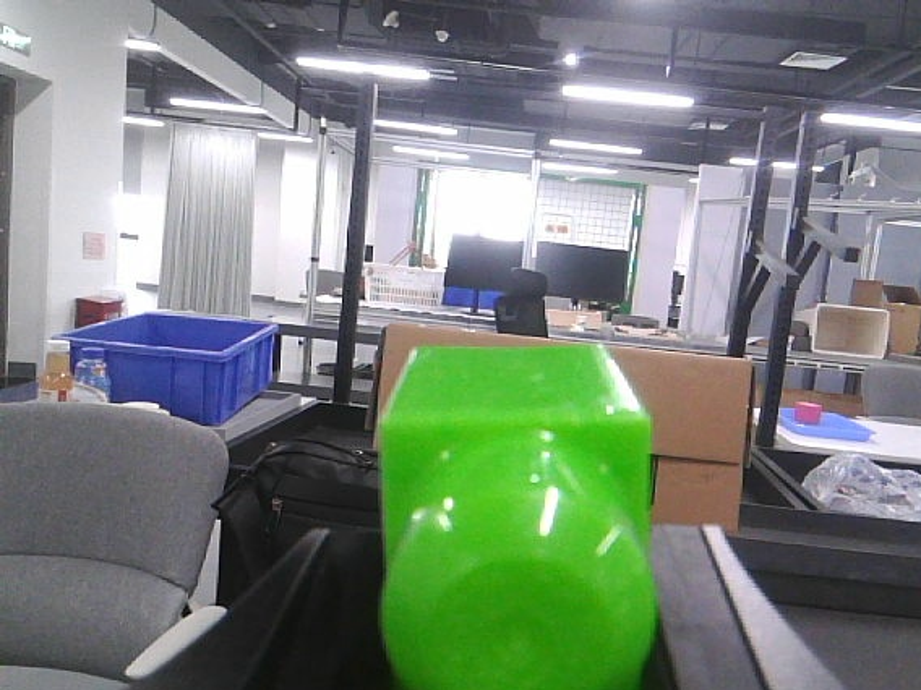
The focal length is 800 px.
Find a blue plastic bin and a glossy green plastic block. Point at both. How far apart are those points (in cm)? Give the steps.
Blue plastic bin: pixel (200, 365), depth: about 153.0 cm
Glossy green plastic block: pixel (521, 598), depth: about 7.4 cm
Offset in the image plane: about 56.7 cm
Depth offset = 153.0 - 7.4 = 145.6 cm
Total distance = sqrt(offset in the image plane^2 + depth offset^2) = sqrt(56.7^2 + 145.6^2) = 156.3 cm
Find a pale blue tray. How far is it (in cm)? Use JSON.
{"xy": [837, 428], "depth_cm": 228.1}
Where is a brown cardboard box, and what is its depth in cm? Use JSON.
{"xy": [698, 493], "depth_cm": 98.4}
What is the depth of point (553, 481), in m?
0.081
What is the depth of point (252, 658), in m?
0.080
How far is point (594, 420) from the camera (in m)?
0.089
